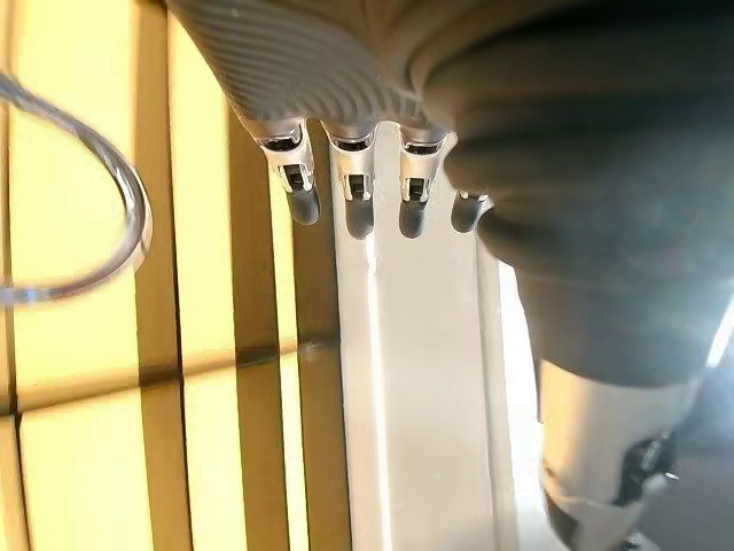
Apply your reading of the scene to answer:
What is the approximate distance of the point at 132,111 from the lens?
0.457 metres

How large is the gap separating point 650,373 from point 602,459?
24 mm

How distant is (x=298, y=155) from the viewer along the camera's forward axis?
0.127m

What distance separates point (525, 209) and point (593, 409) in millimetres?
41

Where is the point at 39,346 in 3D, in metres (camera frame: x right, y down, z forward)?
(-0.356, 0.052, 0.386)

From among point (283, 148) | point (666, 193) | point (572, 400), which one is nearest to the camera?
point (666, 193)

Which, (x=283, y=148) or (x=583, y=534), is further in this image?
(x=283, y=148)

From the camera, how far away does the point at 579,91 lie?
0.050 metres

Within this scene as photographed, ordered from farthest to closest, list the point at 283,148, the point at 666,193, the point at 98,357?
the point at 98,357
the point at 283,148
the point at 666,193

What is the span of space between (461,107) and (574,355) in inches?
1.94

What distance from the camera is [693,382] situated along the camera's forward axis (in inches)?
2.38

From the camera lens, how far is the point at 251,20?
0.223 feet

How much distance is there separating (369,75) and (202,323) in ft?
1.630

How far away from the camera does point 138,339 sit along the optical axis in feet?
1.481

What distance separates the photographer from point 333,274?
644 millimetres

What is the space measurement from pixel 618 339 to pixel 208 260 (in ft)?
1.756

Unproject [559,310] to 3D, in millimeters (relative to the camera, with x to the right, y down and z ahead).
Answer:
(34, 2, 66)

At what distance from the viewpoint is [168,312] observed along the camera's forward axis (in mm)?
475

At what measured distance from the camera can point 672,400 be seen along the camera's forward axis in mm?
62

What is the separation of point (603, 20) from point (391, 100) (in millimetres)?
48

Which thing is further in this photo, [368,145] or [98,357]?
[98,357]

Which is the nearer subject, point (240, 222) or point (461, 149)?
point (461, 149)

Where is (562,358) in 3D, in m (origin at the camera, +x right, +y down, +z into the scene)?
(0.036, 0.012, 0.069)
